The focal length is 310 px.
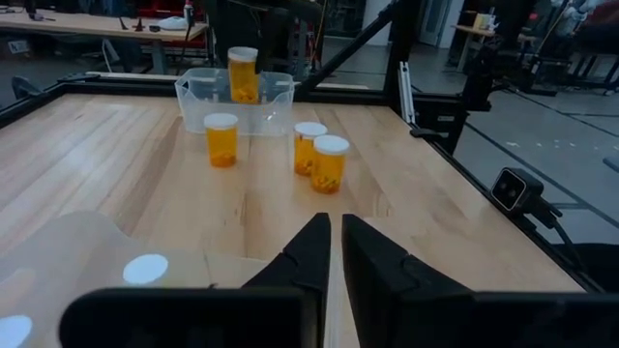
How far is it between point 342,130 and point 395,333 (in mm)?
576

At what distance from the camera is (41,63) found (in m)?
3.078

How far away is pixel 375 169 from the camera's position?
0.493 metres

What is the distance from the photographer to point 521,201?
15.21 inches

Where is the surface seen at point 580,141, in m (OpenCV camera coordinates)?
(2.365, -0.313, 2.724)

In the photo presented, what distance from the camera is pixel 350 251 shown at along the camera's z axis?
3.54 inches

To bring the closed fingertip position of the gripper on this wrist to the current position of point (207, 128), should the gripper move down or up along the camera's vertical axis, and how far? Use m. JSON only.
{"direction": "up", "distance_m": 0.086}

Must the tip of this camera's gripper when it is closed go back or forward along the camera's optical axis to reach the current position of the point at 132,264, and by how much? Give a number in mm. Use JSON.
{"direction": "forward", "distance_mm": 97}

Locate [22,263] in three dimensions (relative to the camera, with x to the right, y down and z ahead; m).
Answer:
(-0.258, 0.077, 0.277)

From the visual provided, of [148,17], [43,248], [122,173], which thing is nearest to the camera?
[43,248]

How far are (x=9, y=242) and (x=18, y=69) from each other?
3.667m

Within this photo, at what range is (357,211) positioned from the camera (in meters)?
0.395

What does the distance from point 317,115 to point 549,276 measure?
49.0cm

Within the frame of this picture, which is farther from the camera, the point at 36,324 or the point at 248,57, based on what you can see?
the point at 248,57

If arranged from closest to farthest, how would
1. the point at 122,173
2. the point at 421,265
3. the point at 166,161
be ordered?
the point at 421,265 → the point at 122,173 → the point at 166,161

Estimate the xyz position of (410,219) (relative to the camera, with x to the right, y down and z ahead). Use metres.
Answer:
(0.122, 0.053, 0.388)

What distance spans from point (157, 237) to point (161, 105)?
16.36 inches

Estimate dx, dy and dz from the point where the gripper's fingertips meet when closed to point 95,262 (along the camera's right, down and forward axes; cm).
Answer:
(-20.9, 5.9, 17.5)

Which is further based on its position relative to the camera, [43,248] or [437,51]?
[437,51]

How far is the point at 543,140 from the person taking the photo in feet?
8.654

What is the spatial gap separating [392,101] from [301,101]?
21.9 cm

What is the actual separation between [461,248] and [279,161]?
0.915ft

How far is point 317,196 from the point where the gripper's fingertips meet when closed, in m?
0.305

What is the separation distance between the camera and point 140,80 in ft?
2.354

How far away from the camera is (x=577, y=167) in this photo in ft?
7.323

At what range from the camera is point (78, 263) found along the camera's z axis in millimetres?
282
